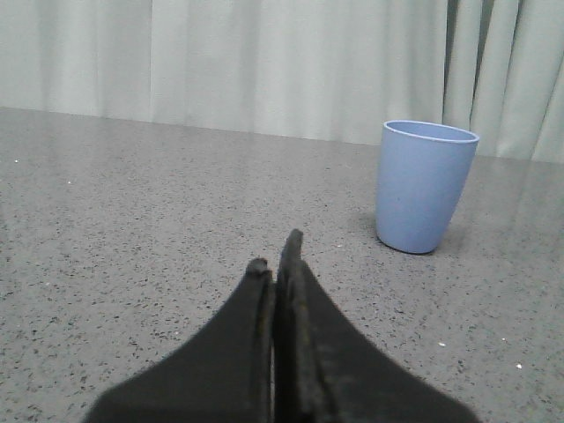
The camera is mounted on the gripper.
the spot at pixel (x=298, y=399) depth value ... 0.069 m
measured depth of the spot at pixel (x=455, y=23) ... 0.725 m
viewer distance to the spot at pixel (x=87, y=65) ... 0.737 m
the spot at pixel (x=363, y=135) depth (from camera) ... 0.790 m
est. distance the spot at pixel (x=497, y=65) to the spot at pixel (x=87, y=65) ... 0.701 m
